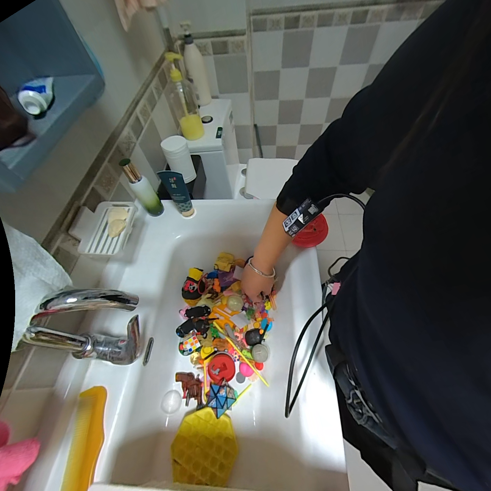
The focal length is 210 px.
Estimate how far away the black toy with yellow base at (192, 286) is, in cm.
57.5
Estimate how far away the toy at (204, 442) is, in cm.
43.7
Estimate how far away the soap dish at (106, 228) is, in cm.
42.9
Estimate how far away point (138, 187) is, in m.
0.51
